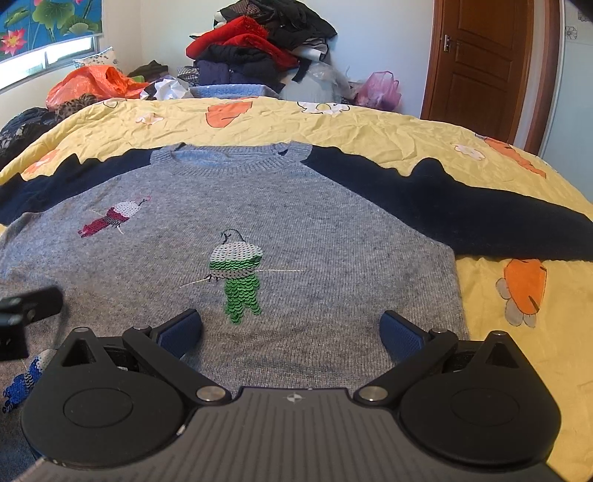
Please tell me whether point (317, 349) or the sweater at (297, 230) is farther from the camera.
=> The sweater at (297, 230).
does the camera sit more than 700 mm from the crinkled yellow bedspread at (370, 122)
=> Nope.
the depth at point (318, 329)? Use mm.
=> Approx. 140 mm.
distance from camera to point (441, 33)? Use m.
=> Approx. 1.353 m.
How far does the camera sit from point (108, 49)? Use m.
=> Approx. 1.437 m.
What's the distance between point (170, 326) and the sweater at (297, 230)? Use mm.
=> Approx. 125 mm.
